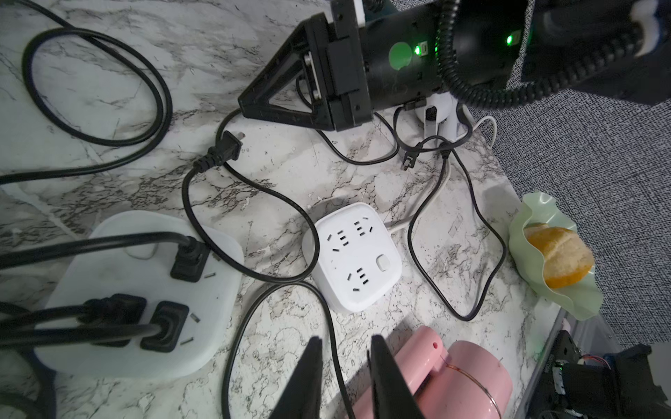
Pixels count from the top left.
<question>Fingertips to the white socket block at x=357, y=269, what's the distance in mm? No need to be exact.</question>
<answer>142</answer>
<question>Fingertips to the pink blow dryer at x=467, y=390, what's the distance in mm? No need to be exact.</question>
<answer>200</answer>
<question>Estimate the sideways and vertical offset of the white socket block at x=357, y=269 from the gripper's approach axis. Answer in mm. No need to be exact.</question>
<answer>right 15, then down 66</answer>
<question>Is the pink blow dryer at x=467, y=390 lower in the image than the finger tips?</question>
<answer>yes</answer>
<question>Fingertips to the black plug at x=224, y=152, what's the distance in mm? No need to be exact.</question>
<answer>195</answer>
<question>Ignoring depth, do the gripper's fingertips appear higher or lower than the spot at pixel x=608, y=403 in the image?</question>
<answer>higher</answer>
